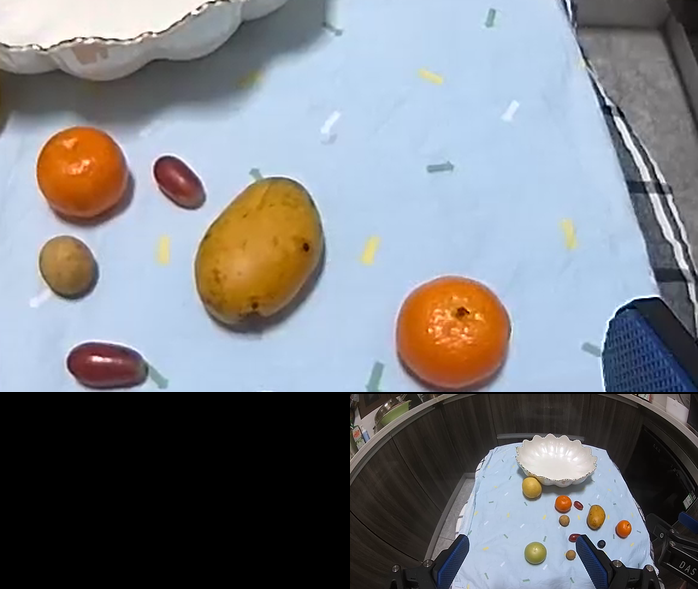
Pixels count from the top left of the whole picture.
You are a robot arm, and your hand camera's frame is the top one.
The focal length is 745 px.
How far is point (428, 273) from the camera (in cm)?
32.9
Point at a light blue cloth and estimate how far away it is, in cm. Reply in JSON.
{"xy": [408, 128], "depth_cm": 38.5}
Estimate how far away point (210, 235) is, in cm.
31.6
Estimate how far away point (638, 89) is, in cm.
99.9
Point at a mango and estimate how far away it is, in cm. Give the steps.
Location: (262, 248)
Edges: (207, 310), (314, 203)
Apparent size = sqrt((314 - 207)^2 + (310 - 203)^2) = 151 px
Real size ≈ 6.7 cm
Depth = focal length * real size / apparent size = 745 * 6.7 / 151 = 33.1 cm
